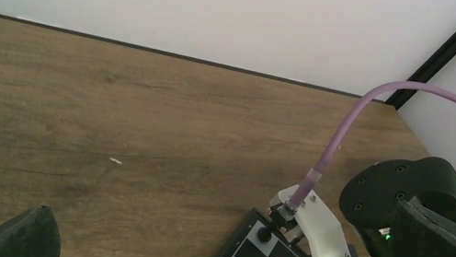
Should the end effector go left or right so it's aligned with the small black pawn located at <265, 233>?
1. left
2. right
2. right
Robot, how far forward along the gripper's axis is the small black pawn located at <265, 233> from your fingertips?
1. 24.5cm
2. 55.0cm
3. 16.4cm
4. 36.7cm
1. 24.5cm
